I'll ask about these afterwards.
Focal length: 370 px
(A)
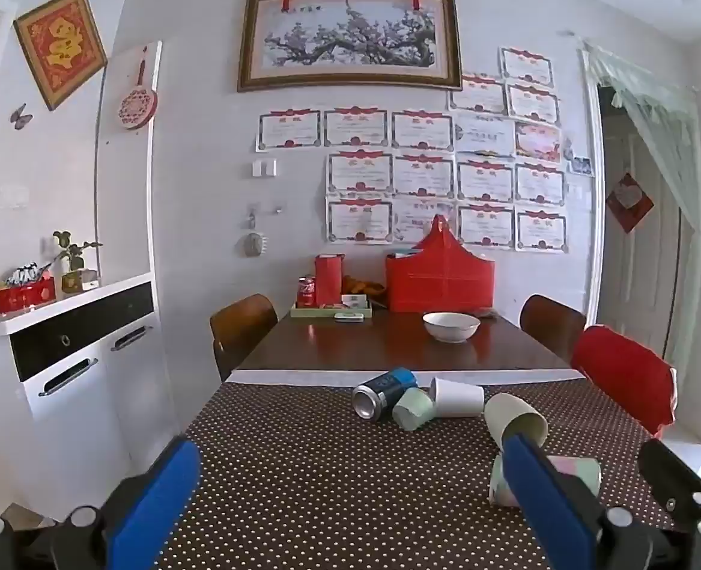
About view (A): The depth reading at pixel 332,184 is 156 cm.
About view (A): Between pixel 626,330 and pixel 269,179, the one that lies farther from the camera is pixel 626,330.
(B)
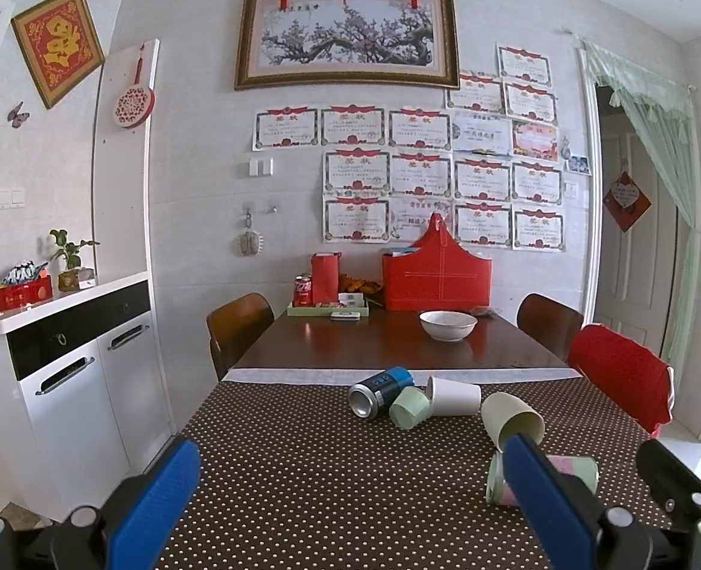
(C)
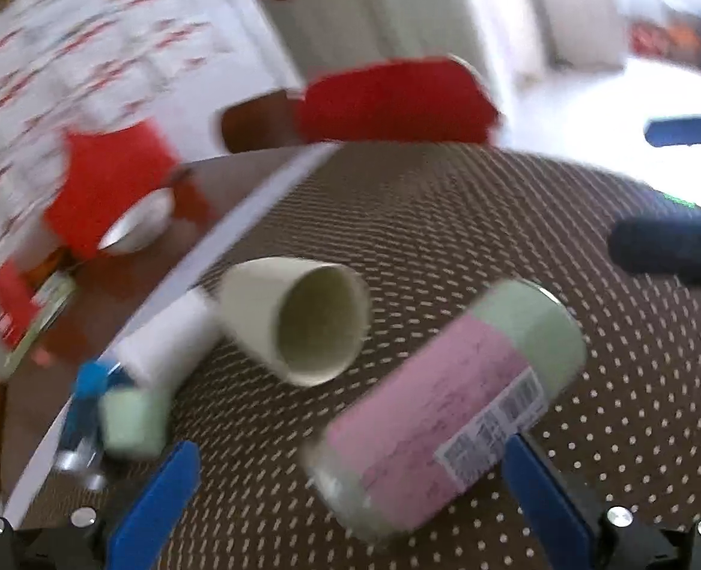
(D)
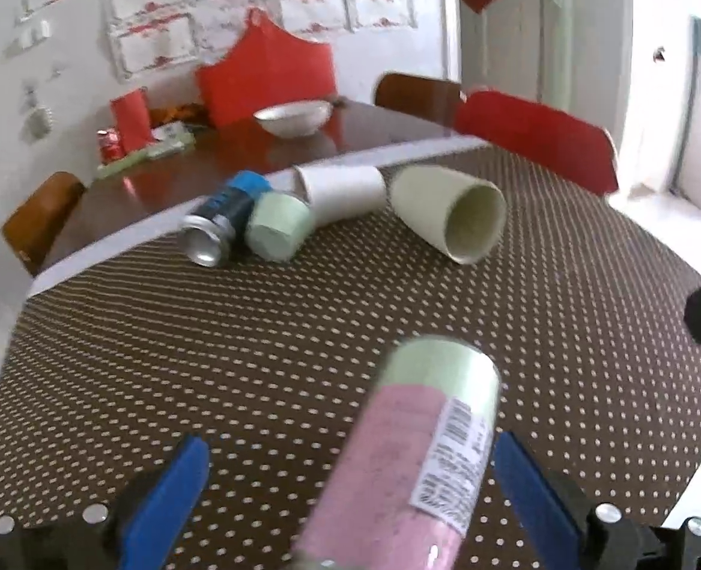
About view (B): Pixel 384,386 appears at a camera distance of 62 cm.
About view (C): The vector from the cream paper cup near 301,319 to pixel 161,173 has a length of 94 cm.
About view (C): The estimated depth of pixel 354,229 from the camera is 37 cm.
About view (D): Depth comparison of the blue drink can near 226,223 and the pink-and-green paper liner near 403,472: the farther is the blue drink can.
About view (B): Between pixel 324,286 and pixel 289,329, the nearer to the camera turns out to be pixel 289,329.
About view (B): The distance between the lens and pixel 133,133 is 149 cm.
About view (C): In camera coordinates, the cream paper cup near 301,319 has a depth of 28 cm.
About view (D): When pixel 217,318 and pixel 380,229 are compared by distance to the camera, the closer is pixel 217,318.
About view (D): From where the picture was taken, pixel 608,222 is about 41 cm away.
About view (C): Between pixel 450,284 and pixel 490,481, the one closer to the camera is pixel 490,481.
